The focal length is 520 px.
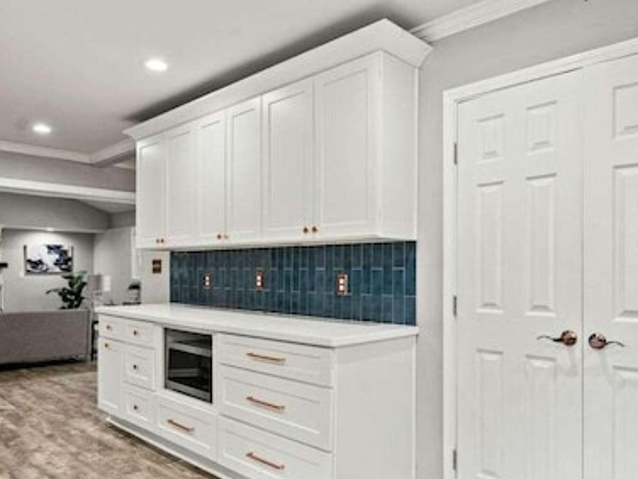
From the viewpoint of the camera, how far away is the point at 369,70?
108 inches

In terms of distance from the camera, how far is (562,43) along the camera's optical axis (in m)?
2.37

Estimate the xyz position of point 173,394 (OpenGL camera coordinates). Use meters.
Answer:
(-0.95, -1.03, -3.43)

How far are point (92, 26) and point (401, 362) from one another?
97.6 inches

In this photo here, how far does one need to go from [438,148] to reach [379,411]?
1.39 metres

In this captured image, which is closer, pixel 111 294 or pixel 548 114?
pixel 548 114

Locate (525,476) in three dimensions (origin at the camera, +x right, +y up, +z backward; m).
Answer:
(0.95, -1.09, -2.33)

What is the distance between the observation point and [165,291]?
491 centimetres

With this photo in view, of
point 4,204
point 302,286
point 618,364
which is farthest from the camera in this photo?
point 4,204

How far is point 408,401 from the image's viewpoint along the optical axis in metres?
2.75

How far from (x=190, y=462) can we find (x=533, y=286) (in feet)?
7.81

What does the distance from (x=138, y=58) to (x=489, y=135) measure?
2.25 metres

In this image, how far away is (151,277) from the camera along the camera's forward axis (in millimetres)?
5095

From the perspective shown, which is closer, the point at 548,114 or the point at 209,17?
the point at 548,114

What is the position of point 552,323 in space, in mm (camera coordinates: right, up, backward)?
(1040, -376, -2284)

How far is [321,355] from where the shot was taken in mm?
2435

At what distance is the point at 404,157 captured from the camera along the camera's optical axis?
9.20 ft

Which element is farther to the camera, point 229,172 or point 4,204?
point 4,204

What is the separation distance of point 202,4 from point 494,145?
5.30 feet

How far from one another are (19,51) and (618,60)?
3.30m

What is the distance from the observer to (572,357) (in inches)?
87.1

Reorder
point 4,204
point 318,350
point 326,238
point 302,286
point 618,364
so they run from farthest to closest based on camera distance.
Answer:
point 4,204 > point 302,286 > point 326,238 > point 318,350 > point 618,364

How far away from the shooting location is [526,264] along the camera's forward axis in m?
2.39
